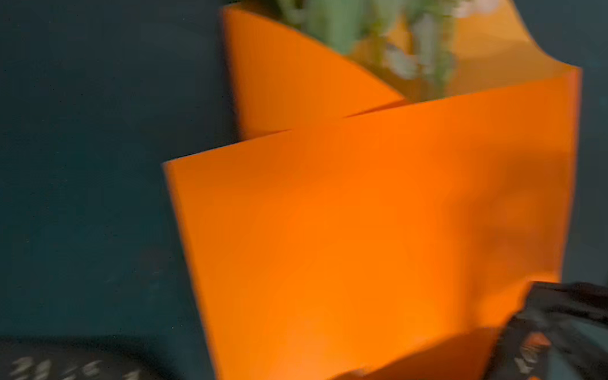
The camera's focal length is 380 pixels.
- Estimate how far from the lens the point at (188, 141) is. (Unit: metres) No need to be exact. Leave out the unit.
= 0.24
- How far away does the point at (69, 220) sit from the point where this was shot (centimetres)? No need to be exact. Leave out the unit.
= 23
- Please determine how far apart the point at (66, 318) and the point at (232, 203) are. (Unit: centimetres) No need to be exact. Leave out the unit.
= 10
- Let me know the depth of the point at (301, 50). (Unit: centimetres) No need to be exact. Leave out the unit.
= 22
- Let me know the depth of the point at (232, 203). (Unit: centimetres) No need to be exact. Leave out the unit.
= 21
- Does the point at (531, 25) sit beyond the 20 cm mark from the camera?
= yep
